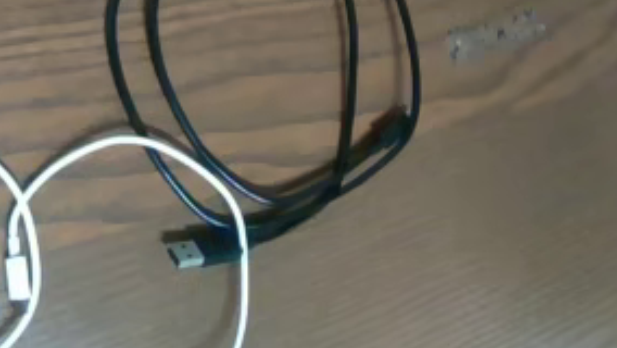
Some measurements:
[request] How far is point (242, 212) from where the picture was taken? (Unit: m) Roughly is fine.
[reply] The depth is 0.33 m.
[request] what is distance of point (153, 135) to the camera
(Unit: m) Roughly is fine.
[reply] Around 0.31 m.
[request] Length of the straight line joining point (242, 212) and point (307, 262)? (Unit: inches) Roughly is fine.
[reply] roughly 2 in
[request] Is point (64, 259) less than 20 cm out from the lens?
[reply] No.
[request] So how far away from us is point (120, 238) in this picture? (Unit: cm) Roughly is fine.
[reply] Maybe 30 cm.
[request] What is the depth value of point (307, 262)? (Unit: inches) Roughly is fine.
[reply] Maybe 14 in.
